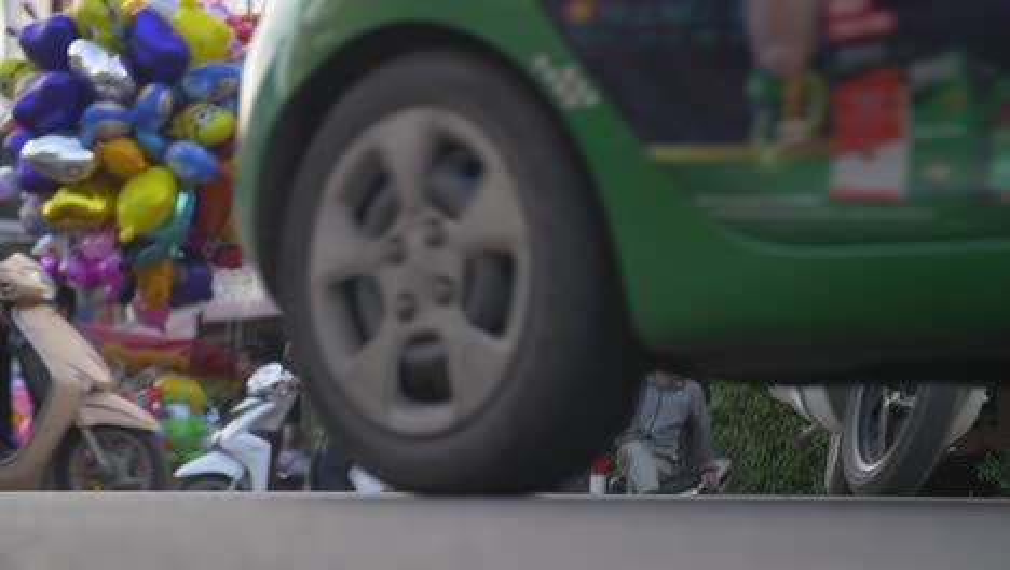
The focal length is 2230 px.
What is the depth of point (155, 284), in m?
17.156
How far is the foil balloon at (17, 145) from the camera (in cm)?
1637.5
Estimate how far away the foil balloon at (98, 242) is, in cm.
1645.3
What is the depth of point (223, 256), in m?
17.812
